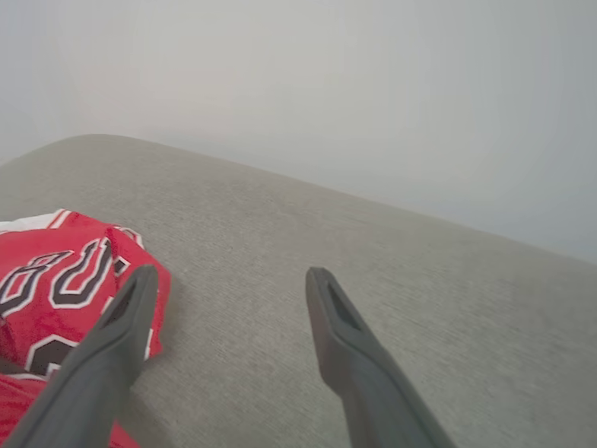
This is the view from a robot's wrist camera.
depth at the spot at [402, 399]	7.3 cm.
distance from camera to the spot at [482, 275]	31.2 cm.
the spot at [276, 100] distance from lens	54.4 cm.
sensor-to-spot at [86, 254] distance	22.0 cm.
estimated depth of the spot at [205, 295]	26.9 cm.
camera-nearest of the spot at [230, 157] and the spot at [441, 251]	The spot at [441, 251].
